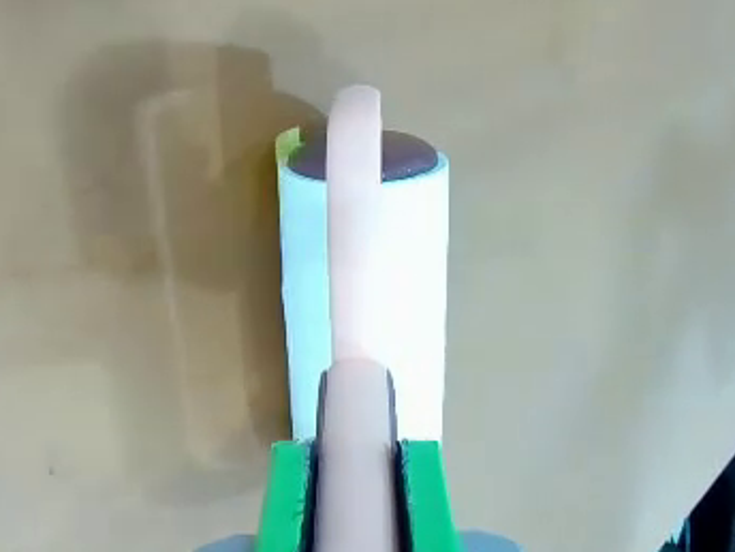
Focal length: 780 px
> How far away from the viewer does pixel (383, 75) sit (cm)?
Around 23.1 cm.
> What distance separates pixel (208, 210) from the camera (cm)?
Somewhere near 20.2 cm.
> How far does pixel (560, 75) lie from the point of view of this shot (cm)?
Depth: 29.8 cm.
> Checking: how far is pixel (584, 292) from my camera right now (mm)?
I'd estimate 359 mm.
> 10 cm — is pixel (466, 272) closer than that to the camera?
No.
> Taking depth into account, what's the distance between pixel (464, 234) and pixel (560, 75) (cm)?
7.9 cm
